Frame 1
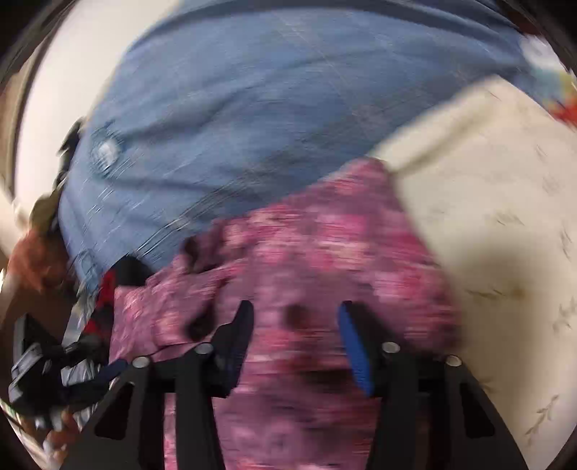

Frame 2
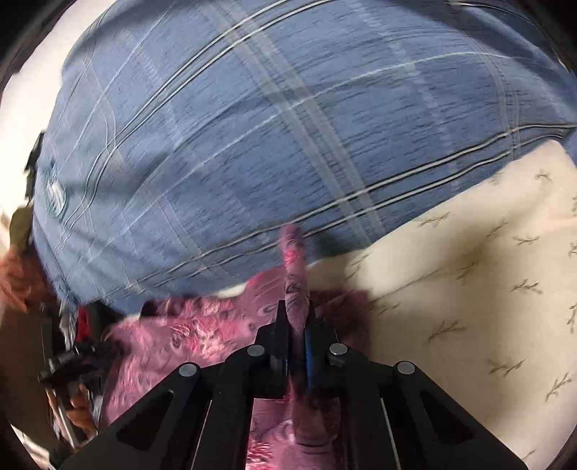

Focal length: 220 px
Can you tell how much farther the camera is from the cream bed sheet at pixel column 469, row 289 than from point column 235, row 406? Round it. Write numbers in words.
Six centimetres
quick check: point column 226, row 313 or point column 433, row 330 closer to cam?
Point column 433, row 330
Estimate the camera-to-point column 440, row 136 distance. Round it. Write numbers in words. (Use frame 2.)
Ten centimetres
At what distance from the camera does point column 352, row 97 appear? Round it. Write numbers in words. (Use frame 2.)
Ten centimetres
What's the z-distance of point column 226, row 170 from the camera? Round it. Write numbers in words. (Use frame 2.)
Thirteen centimetres
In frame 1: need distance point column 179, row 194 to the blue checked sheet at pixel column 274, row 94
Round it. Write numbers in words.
Eighteen centimetres
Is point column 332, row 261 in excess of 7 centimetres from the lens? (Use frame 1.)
Yes
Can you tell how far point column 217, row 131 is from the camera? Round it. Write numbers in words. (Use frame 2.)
Twelve centimetres
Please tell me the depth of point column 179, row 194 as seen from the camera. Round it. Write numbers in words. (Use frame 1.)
Twenty-eight centimetres
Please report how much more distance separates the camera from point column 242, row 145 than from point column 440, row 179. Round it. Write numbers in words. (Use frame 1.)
Eight centimetres
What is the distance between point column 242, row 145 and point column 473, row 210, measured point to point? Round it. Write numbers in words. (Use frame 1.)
Twenty-four centimetres
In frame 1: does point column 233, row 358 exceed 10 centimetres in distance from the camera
No
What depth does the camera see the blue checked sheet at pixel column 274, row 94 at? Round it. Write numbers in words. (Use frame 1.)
Twenty centimetres
